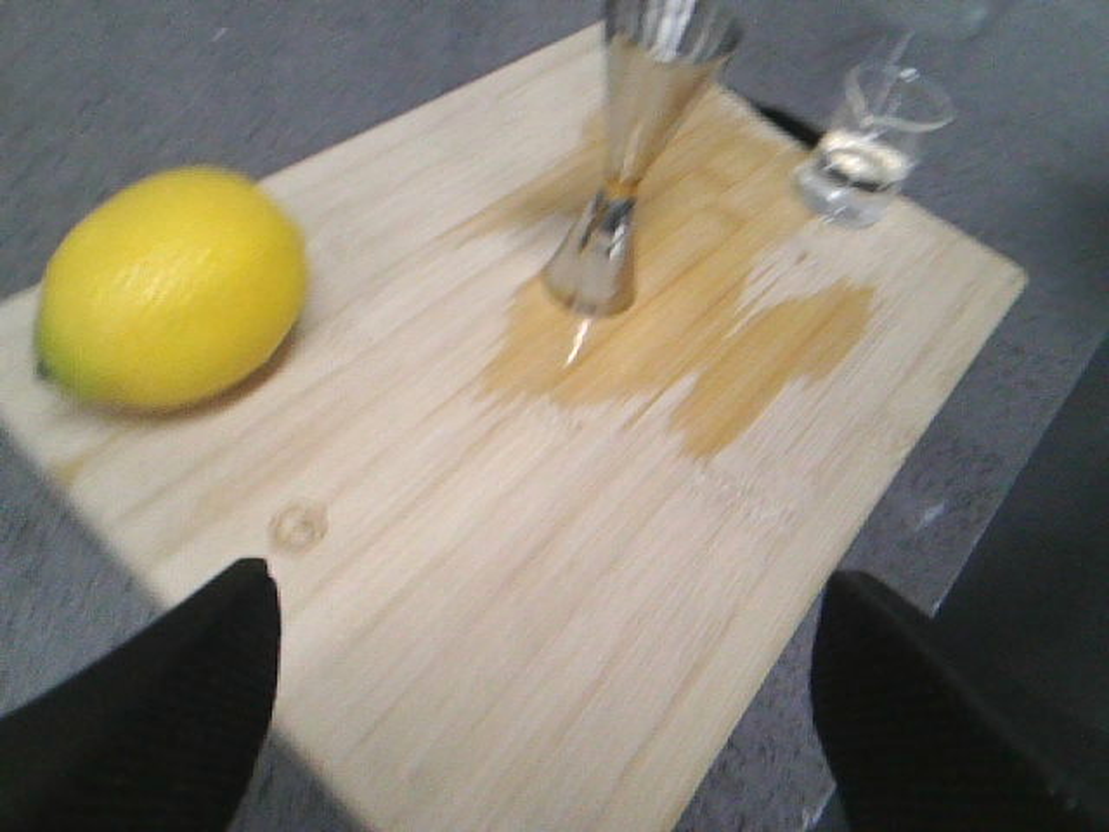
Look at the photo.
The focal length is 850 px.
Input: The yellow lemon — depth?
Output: 9.7 inches
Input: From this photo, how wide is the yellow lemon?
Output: 3.2 inches
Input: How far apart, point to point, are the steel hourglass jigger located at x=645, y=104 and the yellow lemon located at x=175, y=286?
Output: 6.2 inches
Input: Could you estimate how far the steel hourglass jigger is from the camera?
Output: 11.1 inches
